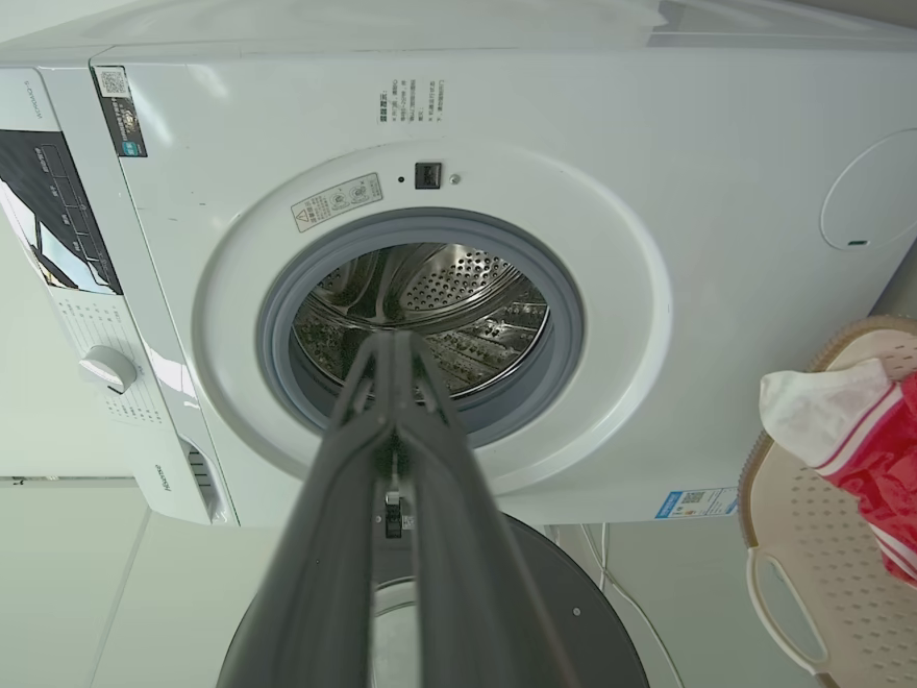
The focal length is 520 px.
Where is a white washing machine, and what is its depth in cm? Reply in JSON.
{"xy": [596, 180], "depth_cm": 41.3}
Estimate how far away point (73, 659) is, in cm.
106.4
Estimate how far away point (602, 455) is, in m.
0.625
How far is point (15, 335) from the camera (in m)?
1.213
